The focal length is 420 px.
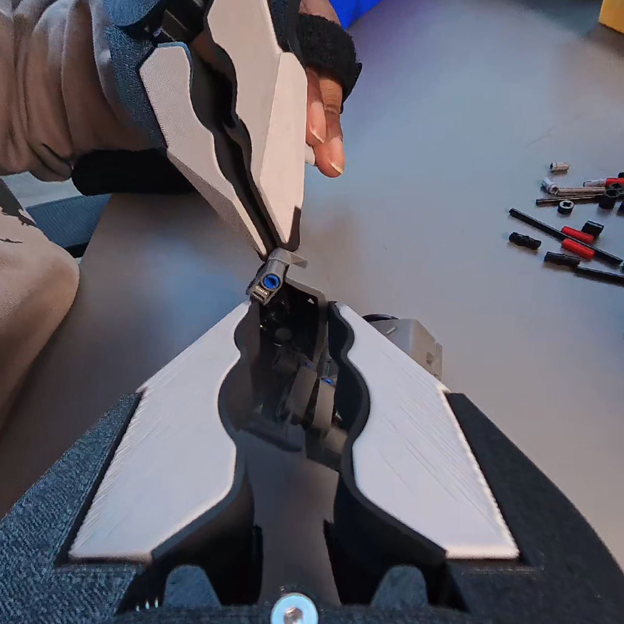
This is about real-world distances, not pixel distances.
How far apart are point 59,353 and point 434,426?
24.5 centimetres

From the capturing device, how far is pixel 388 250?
0.257 m

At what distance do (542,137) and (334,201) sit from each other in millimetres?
145

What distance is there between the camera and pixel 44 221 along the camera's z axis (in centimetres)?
37.5

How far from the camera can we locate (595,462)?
164 mm

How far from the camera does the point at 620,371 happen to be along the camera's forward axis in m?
0.186

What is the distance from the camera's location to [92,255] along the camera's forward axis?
30.5 cm

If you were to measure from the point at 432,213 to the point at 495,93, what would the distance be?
0.142 metres

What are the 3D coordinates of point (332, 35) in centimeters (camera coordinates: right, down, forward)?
(0.8, -11.4, 18.6)

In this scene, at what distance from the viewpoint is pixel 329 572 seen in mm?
153

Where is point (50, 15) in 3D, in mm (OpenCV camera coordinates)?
(-180, -200, 300)

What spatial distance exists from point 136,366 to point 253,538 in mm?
121

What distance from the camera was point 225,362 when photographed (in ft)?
0.332

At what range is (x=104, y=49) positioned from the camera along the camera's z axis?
276 mm

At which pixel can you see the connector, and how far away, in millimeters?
(269, 280), 140 millimeters
